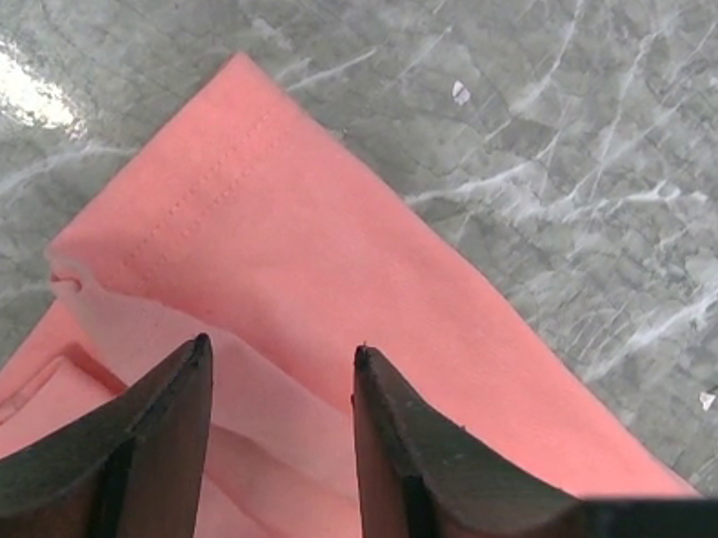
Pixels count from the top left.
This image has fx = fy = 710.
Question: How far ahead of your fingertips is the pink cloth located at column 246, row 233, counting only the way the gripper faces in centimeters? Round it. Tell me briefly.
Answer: Around 6 cm forward.

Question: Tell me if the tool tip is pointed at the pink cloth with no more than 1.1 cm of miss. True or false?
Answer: False.

